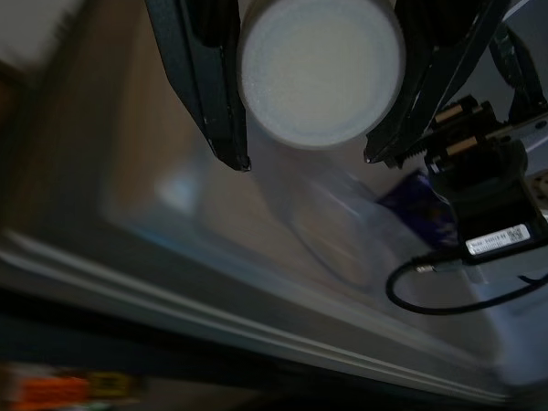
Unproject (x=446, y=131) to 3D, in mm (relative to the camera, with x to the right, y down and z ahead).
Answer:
(110, -47, 232)

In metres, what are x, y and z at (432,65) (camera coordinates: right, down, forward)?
(0.032, -0.028, 0.073)

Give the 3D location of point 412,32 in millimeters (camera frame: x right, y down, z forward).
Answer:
(28, -35, 74)

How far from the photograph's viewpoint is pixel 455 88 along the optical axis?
7.8 centimetres

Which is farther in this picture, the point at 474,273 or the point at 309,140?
the point at 474,273

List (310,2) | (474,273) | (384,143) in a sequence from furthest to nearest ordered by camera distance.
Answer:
1. (474,273)
2. (384,143)
3. (310,2)

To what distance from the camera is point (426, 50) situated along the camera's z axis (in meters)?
0.07

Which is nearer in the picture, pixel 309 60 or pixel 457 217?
pixel 309 60

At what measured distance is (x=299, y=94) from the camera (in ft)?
0.26

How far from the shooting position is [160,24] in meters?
0.07

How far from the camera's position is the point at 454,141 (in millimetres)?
228

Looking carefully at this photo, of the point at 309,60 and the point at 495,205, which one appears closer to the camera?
the point at 309,60

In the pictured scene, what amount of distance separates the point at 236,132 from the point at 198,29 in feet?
0.09

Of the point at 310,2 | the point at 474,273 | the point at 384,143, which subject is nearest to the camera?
the point at 310,2

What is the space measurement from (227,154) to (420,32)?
0.05 m

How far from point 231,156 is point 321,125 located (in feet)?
0.09

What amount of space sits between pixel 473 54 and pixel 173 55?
0.06 meters

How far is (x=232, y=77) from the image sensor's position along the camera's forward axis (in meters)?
0.08

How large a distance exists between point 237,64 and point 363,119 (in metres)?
0.03

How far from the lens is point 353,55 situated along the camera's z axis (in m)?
0.07

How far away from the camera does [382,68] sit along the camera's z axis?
0.07 meters

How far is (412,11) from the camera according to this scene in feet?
0.24

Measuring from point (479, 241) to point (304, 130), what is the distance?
16.1cm
